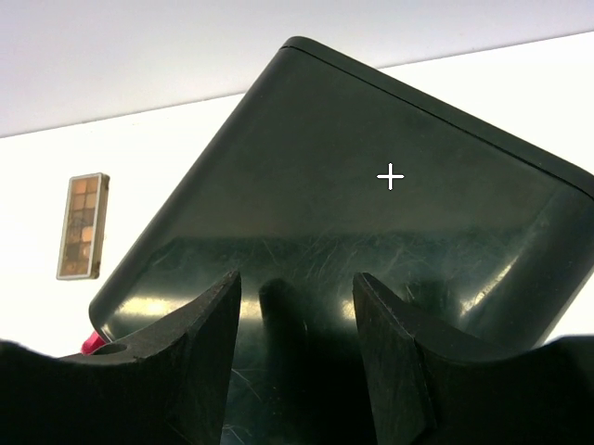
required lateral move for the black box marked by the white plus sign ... right
